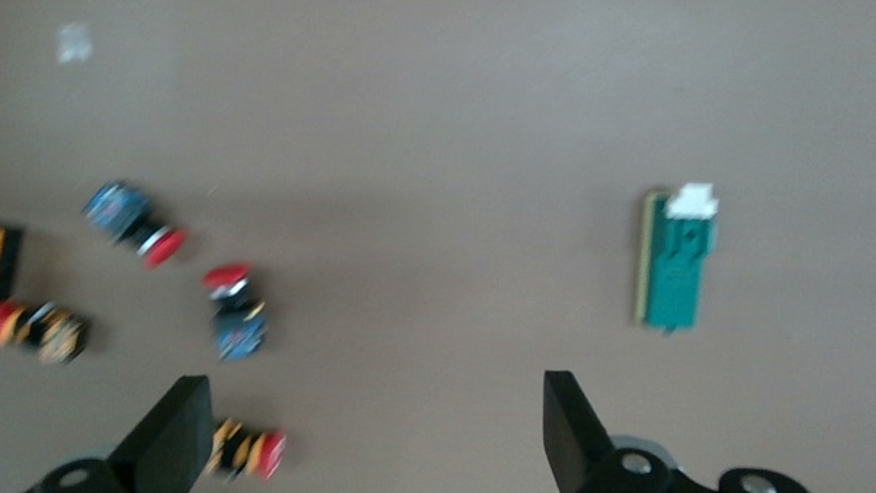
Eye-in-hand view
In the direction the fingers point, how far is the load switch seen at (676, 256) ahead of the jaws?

Approx. 321 mm.

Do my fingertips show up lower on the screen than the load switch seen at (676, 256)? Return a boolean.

True.

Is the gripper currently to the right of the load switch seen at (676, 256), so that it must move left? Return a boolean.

False

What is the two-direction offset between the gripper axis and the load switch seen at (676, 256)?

Right: 236 mm, then down: 39 mm.

